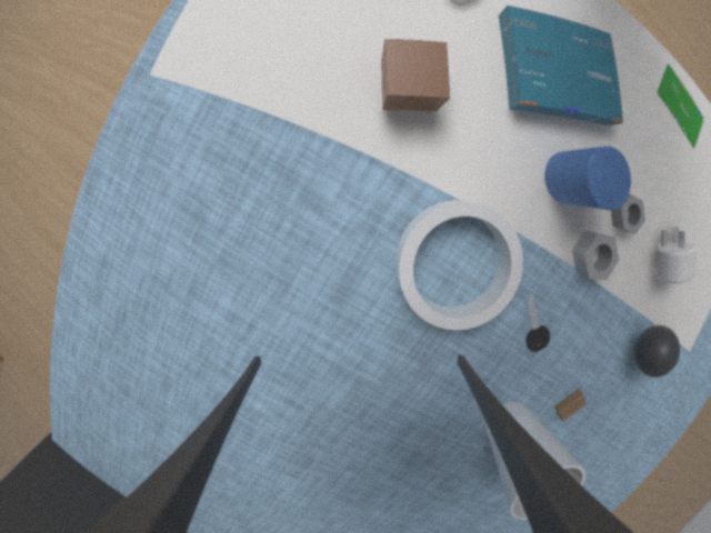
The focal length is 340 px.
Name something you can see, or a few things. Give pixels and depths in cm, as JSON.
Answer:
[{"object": "block", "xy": [570, 404], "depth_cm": 27.9}, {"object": "nut", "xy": [603, 257], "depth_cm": 24.5}, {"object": "box", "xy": [559, 67], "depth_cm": 19.7}, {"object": "cylinder", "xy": [589, 178], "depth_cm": 18.0}, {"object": "cube", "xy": [414, 74], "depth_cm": 18.7}, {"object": "key", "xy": [537, 330], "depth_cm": 26.7}]

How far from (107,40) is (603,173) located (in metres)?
1.331

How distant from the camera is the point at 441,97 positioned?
19.0 centimetres

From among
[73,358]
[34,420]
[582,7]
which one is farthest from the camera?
[34,420]

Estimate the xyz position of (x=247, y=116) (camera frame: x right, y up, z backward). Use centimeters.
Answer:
(-8.4, 11.6, -23.2)

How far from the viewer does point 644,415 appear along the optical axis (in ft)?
0.988

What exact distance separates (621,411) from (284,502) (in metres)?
0.427

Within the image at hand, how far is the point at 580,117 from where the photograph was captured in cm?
21.5

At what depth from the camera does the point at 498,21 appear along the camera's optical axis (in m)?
0.209

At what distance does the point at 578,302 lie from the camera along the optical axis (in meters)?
0.264

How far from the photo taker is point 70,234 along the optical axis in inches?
10.04

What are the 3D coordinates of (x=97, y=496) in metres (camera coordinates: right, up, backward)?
(-0.388, -0.347, -0.312)

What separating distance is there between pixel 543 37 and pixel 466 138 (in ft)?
0.369

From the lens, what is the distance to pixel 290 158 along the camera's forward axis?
24.0 cm

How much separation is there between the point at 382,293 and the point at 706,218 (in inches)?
15.91

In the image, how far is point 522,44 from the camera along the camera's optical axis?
0.194 meters

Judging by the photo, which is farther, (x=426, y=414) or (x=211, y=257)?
(x=426, y=414)
